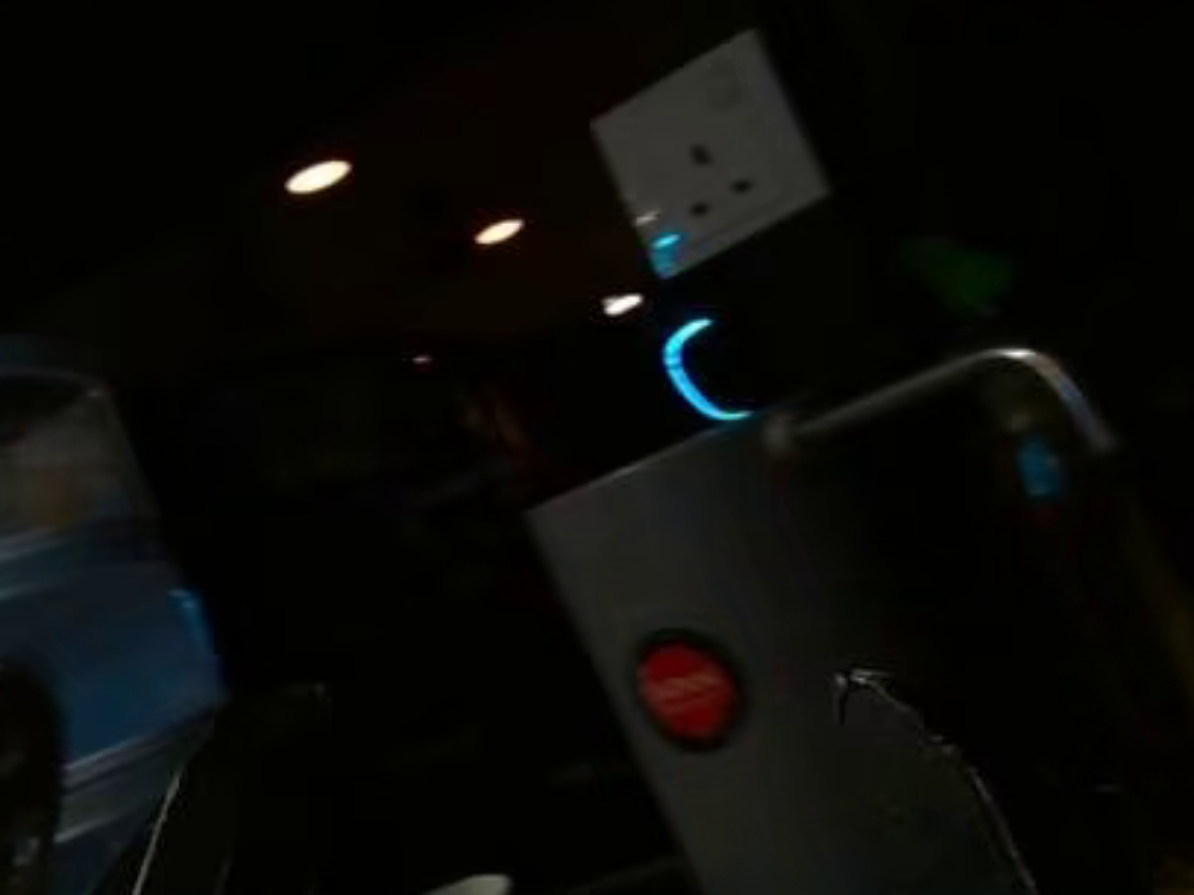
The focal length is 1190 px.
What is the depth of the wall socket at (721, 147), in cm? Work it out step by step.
Actual span ≈ 8.8 cm
Endpoints: (624, 196), (789, 113)
Span in pixels = sqrt((789 - 624)^2 + (196 - 113)^2) = 185 px
Distance from the camera = focal length * actual span / span in pixels = 1190 * 8.8 / 185 = 56.6 cm
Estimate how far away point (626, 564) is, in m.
0.444
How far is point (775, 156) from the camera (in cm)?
56.9
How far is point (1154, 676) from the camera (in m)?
0.437
